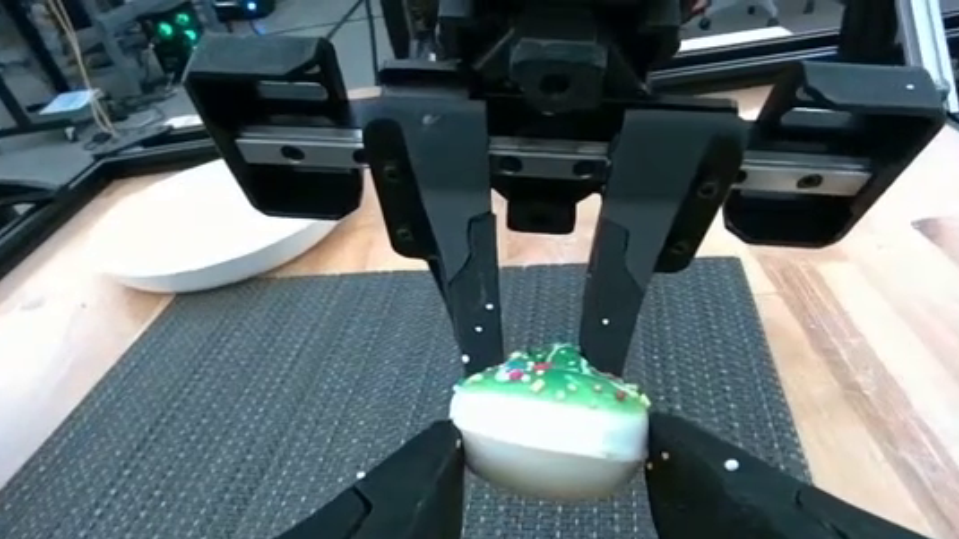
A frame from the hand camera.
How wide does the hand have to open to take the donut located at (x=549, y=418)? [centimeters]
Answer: Around 3.4 cm, I'd say.
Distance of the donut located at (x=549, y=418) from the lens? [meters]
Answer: Depth: 0.098 m.
